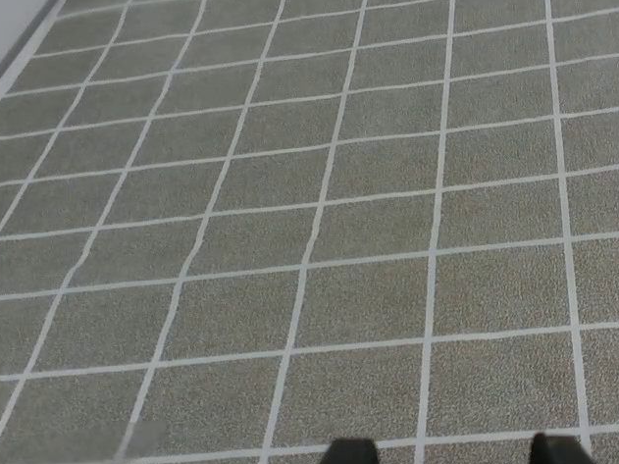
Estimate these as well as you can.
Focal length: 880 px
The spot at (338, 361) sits 280 millimeters from the camera.
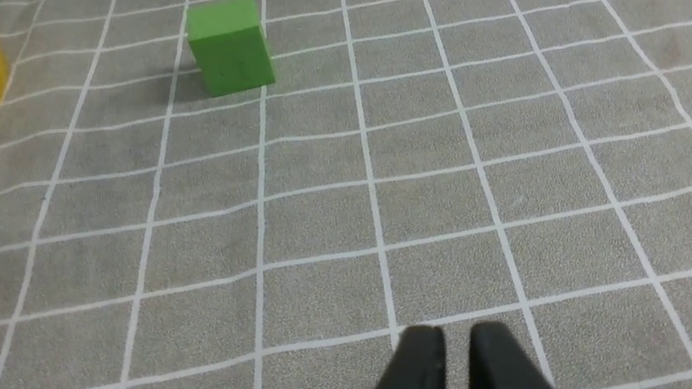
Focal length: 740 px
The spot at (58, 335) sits 298 millimeters from the camera.
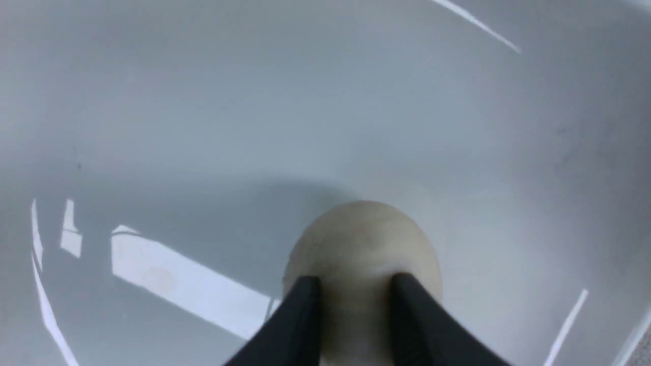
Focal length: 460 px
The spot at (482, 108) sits 147 millimeters from the camera.
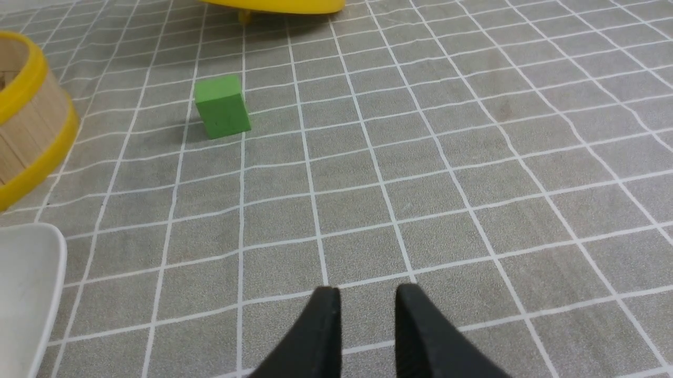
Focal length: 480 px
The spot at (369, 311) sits 256 millimeters from the camera.
